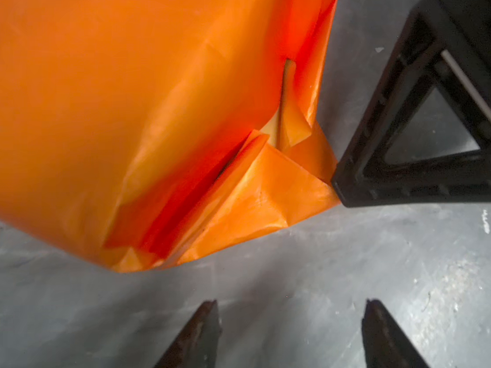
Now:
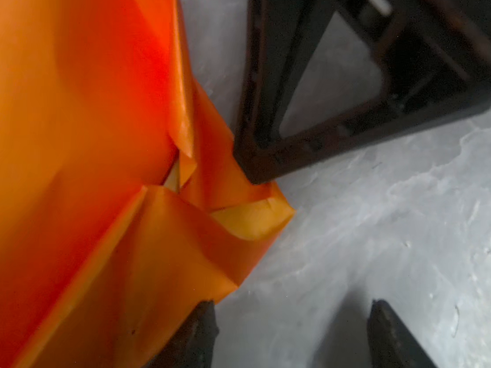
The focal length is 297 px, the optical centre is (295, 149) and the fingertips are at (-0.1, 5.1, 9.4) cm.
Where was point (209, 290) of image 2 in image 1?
[267, 221]
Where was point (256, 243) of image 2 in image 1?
[312, 200]
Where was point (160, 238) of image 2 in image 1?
[255, 169]
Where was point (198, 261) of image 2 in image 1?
[265, 199]
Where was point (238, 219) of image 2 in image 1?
[309, 184]
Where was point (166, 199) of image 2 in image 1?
[266, 148]
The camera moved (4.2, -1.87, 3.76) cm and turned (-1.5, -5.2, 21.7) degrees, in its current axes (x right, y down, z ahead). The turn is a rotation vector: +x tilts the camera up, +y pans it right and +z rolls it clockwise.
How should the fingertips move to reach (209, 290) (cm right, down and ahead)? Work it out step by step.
Same point in image 1: (267, 221)
Lens distortion: small
With the camera's turn undone = (267, 221) rotated by (1.5, 5.2, -21.7) degrees = (320, 213)
Disparity in x = 320 − 209 = 111 px
Pixels from centre = 320 − 295 = 25 px
Depth = (focal length × move right − pixels from centre × move ahead) / disparity = (297 × 4.2 − 25 × 3.76) / 111 = (1247.4 − 94) / 111 = 1153.4 / 111 = 10.4 cm
Right of the camera ≈ -3.0 cm
Down from the camera ≈ 4.6 cm
Offset = (right, down, depth) − fingertips = (-3.0, 4.6, 10.4) − (-0.1, 5.1, 9.4) = (-2.9, -0.5, 1.0) cm
Would the fingertips close on that exact spot? maybe
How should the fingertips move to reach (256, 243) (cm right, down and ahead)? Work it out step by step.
Same point in image 1: (312, 200)
Lens distortion: small
With the camera's turn undone = (312, 200) rotated by (1.5, 5.2, -21.7) degrees = (355, 178)
Disparity in x = 355 − 256 = 99 px
Pixels from centre = 355 − 295 = 60 px
Depth = (focal length × move right − pixels from centre × move ahead) / disparity = (297 × 4.2 − 60 × 3.76) / 99 = (1247.4 − 225.6) / 99 = 1021.8 / 99 = 10.3 cm
Right of the camera ≈ -1.4 cm
Down from the camera ≈ 3.0 cm
Offset = (right, down, depth) − fingertips = (-1.4, 3.0, 10.3) − (-0.1, 5.1, 9.4) = (-1.3, -2.1, 0.9) cm
Would the fingertips close on that exact spot? no
